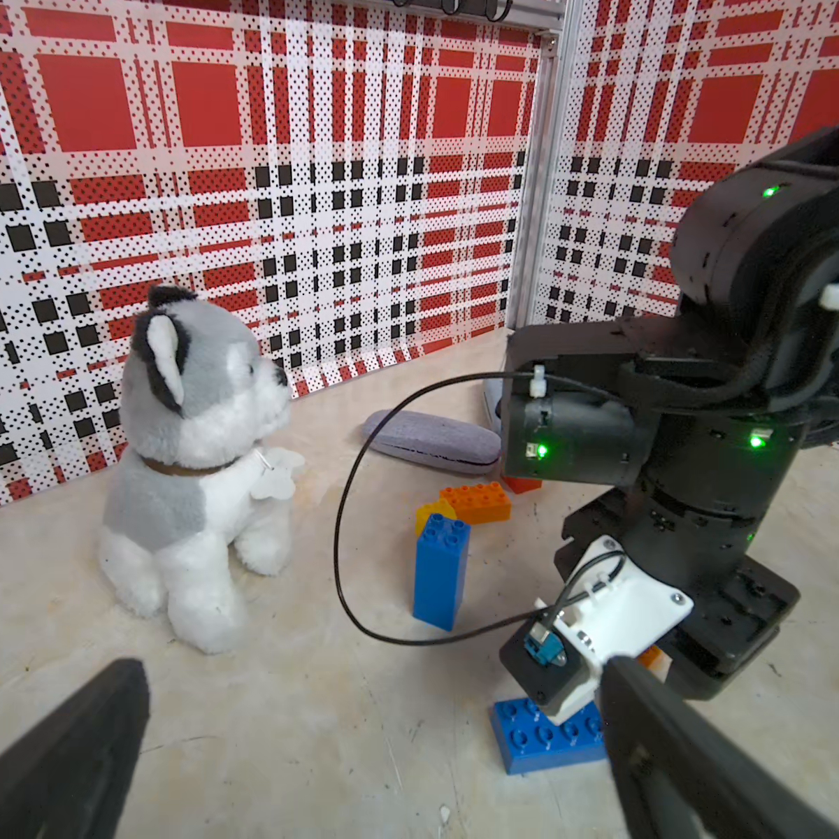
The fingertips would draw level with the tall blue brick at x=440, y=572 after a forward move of 0.19 m.
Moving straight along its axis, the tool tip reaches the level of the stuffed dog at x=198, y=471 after 0.22 m.
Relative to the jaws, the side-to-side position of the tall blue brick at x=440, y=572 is 0.05 m right.
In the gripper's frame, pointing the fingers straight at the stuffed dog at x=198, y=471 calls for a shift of 0.12 m left and 0.10 m down.
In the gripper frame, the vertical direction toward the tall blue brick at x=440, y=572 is down.
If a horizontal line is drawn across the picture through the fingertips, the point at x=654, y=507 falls above it.
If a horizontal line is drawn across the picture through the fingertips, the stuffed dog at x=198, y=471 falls above it.
